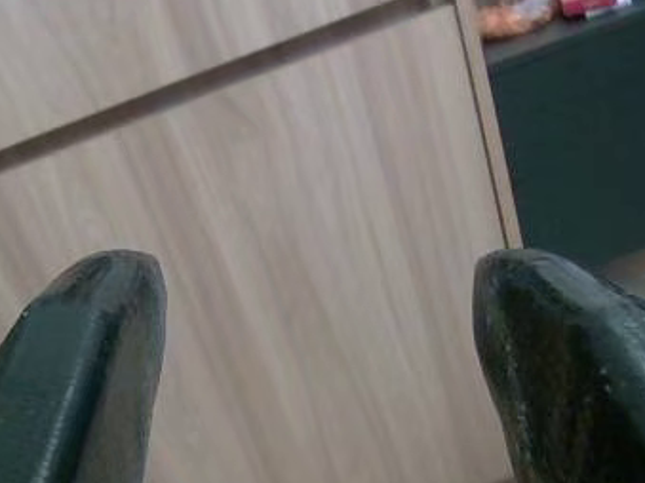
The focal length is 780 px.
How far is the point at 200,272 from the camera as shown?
2.572 ft

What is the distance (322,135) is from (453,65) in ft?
0.481

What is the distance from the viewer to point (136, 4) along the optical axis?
0.660 m

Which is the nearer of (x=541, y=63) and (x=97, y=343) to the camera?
(x=97, y=343)

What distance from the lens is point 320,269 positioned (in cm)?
82.0

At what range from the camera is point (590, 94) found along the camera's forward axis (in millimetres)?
981

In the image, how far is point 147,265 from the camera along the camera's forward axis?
0.314ft

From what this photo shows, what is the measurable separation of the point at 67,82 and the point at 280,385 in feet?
1.321

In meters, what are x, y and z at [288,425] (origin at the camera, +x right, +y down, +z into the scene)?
(-0.041, 0.210, 0.891)

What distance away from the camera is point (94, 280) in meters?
0.082

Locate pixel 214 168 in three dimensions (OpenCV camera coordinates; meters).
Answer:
(-0.106, -0.071, 0.741)

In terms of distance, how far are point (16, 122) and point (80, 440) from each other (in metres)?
0.673

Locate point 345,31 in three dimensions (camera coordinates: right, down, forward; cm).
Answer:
(2.0, -19.8, 72.3)

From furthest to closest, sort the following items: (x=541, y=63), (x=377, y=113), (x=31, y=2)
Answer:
(x=541, y=63), (x=377, y=113), (x=31, y=2)

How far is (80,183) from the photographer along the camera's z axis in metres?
0.711

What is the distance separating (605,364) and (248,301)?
75.0cm

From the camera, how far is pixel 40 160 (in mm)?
692

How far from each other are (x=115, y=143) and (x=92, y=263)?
0.645m

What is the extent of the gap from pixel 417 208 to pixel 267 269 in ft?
0.559

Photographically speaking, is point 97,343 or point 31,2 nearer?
point 97,343

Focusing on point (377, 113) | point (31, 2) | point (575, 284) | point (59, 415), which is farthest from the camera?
point (377, 113)

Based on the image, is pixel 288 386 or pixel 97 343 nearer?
pixel 97 343

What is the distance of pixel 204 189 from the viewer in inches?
29.44
